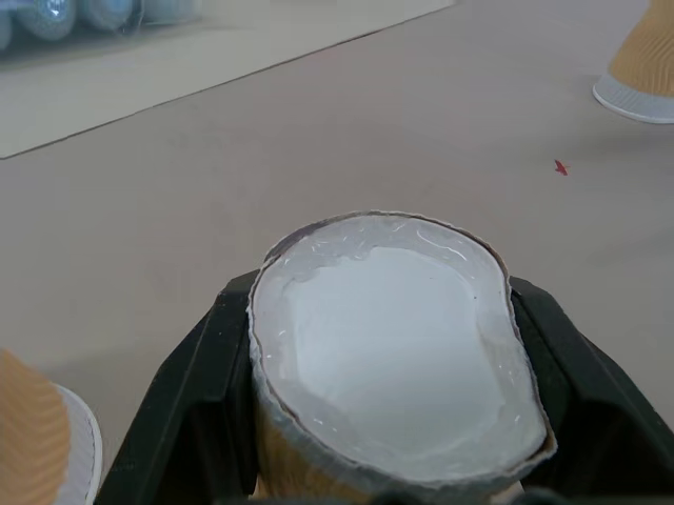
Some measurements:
> I want the one farther from the camera, the surface at 345,362 or the surface at 613,83.
A. the surface at 345,362
B. the surface at 613,83
B.
> What's the distance from my viewpoint to the surface at 71,427?
A. 0.247 metres
B. 0.131 metres
C. 0.464 metres
B.
> Work out whether the surface at 413,236 or the surface at 237,221 is the more distant one.
A. the surface at 413,236
B. the surface at 237,221
B.
> What distance is the surface at 428,239 from the camera at?
A. 0.078 metres
B. 0.124 metres
C. 0.197 metres
A.
> Is the surface at 140,175 nearer than 0.39 metres to the camera or not?
A. No
B. Yes
B.
> how far the surface at 413,236 from the surface at 428,239
0.003 metres
